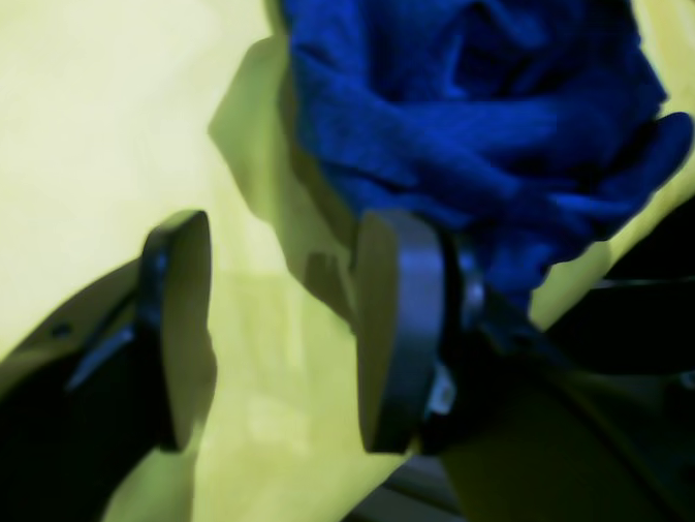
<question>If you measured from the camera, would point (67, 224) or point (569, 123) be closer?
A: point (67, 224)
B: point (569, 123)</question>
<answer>A</answer>
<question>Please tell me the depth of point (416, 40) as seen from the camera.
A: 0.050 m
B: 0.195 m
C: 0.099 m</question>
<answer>B</answer>
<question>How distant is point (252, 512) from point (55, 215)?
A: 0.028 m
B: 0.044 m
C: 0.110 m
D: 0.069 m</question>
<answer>C</answer>
